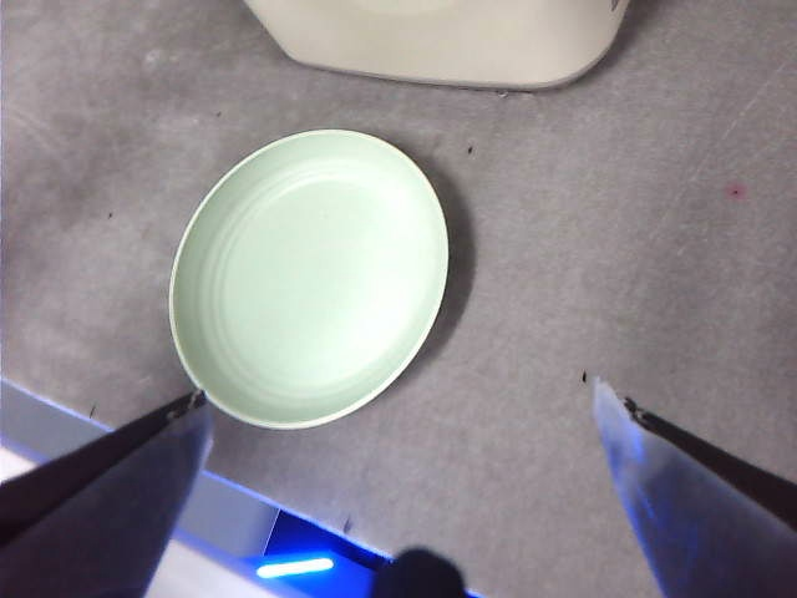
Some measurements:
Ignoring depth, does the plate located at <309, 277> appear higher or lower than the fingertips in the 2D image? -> In the 2D image, the plate located at <309, 277> appears higher than the fingertips.
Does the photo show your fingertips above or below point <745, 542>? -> The fingertips appear above point <745, 542> in the photo.
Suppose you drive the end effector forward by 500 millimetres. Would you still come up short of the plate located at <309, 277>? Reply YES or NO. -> NO
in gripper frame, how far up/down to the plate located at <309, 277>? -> Move the gripper 0.052 metres down.
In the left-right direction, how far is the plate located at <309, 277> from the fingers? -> 0.066 metres to the left, approximately.
